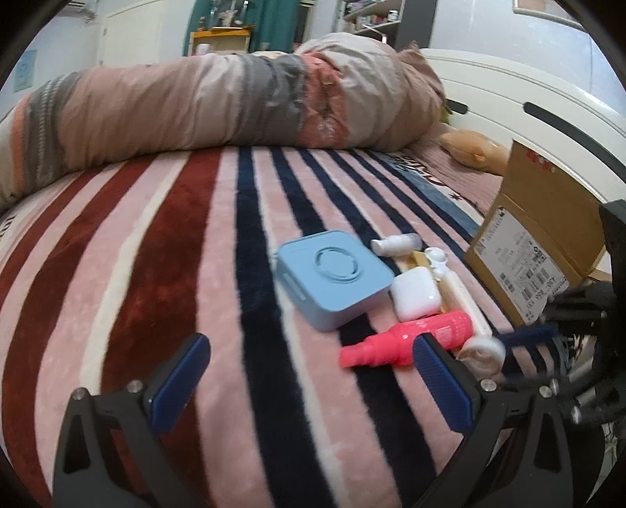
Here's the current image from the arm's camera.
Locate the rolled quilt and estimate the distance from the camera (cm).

(196, 110), 36.3cm

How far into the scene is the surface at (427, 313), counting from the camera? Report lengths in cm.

Around 18.5cm

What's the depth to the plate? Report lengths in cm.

Not in view

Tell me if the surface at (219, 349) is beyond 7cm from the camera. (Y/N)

Y

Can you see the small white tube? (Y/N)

Y

